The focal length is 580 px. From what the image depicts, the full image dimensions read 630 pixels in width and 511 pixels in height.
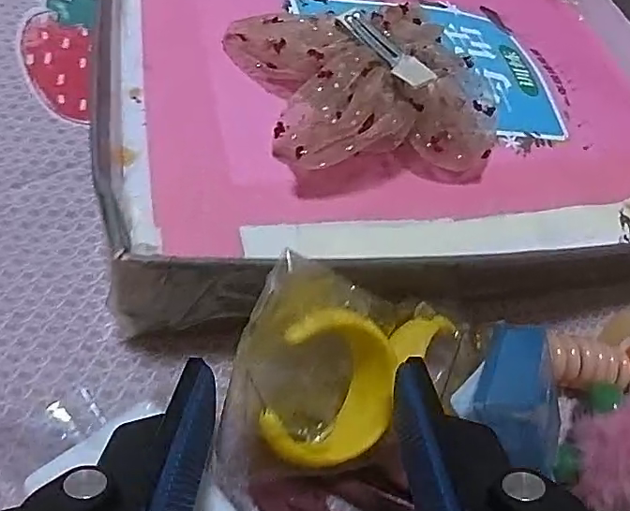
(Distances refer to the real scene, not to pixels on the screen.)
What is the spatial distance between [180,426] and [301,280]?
4.4cm

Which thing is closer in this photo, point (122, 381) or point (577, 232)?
point (122, 381)

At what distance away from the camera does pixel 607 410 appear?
161mm

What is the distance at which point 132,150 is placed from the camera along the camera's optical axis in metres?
0.177

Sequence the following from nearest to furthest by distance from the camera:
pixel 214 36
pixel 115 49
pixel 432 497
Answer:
1. pixel 432 497
2. pixel 115 49
3. pixel 214 36

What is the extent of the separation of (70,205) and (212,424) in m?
0.089

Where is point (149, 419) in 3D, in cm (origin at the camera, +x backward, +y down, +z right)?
(-9.8, 3.0, -3.0)

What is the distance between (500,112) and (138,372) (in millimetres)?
188

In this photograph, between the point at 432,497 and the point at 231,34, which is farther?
the point at 231,34

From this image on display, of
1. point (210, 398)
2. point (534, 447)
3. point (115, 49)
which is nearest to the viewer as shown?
point (210, 398)

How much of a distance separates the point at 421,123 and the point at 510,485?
141 millimetres

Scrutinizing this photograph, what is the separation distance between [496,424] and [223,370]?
0.073 metres

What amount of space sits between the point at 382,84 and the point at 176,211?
0.259 feet

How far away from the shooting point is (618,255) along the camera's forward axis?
0.176 metres

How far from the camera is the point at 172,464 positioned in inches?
3.42

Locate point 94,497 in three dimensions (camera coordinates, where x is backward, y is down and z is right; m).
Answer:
(-0.074, 0.035, -0.032)

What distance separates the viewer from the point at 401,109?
0.187 meters

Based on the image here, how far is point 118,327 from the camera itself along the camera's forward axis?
144 millimetres

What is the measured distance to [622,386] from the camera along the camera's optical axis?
7.01 inches

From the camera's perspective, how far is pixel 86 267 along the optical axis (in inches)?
6.14

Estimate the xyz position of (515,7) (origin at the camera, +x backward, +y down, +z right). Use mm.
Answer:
(-306, -146, 120)

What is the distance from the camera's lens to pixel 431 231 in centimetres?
19.6
